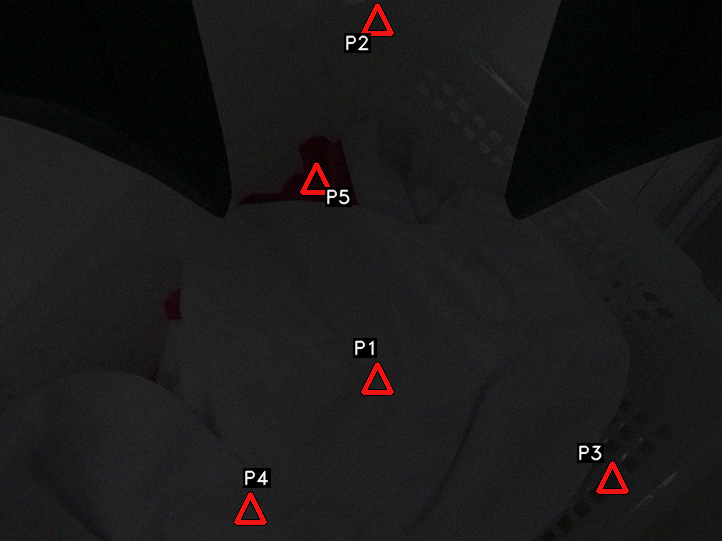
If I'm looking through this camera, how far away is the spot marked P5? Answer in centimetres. ~25.7 centimetres
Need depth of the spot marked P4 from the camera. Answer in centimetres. ~25.1 centimetres
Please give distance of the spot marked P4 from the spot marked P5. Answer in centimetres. ~17.5 centimetres
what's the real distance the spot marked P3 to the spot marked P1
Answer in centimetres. ~11.7 centimetres
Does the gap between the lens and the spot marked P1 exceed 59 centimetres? no
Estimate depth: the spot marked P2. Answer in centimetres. ~21.1 centimetres
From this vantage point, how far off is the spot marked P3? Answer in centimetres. ~22.5 centimetres
